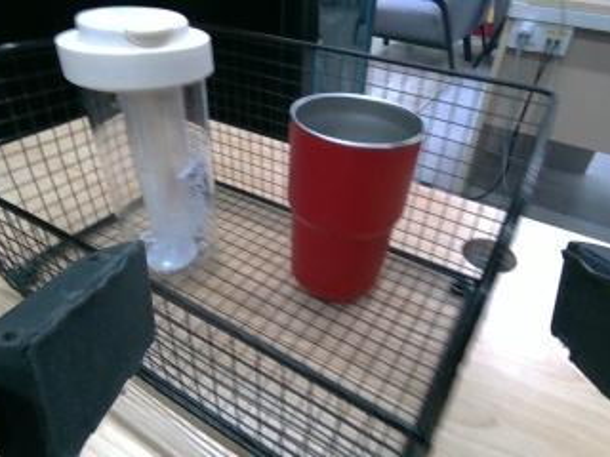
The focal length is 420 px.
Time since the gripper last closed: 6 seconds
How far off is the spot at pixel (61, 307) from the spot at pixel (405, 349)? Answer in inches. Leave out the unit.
10.0
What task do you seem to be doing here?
I seem to be reaching into or over a wire basket to pick up or place a container.
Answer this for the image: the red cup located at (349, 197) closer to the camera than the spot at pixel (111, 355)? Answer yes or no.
No
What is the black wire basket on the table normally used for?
Holding and storing items
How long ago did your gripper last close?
6 seconds ago
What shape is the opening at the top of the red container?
Round
